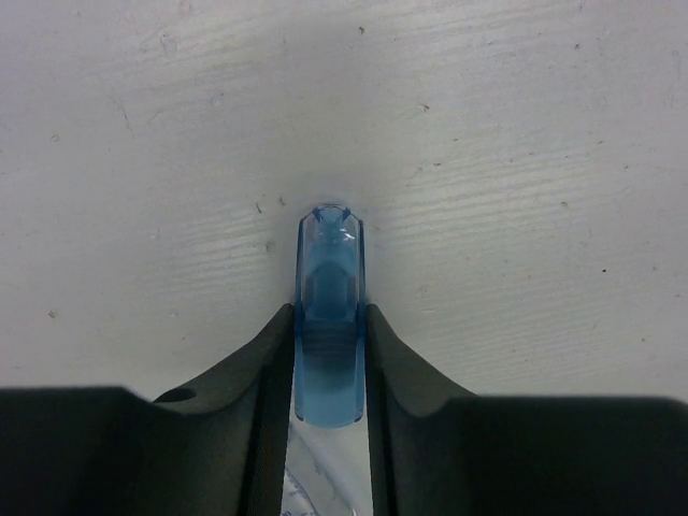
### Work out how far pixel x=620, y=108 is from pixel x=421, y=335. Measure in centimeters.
9.7 cm

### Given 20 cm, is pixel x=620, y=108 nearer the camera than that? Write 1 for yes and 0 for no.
1

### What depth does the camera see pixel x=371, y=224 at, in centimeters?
13.8 cm

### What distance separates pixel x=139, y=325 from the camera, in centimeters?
15.2 cm

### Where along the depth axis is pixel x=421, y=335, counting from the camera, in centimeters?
15.7 cm

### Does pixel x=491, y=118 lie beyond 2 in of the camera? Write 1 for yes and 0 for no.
1

